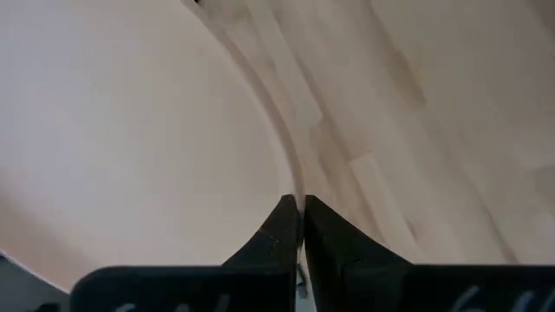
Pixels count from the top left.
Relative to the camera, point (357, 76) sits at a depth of 38.3cm.
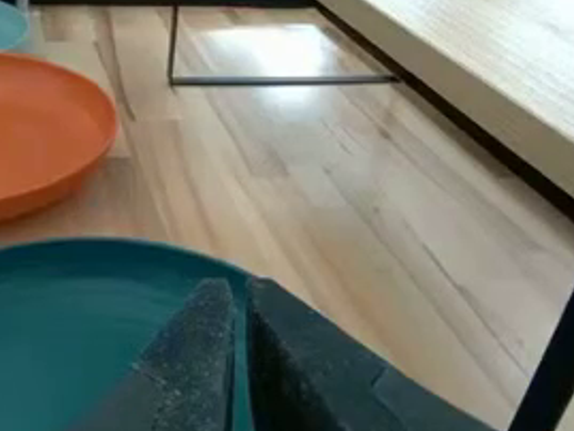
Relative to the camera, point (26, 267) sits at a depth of 28.8cm.
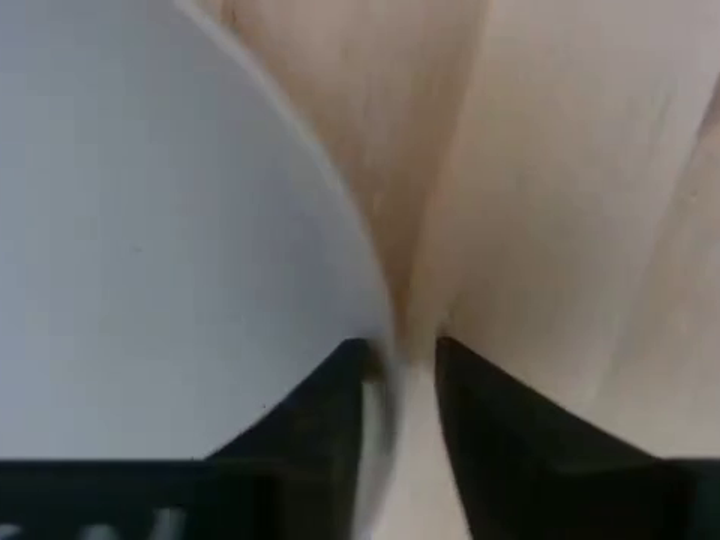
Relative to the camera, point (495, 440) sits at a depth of 7.3cm.
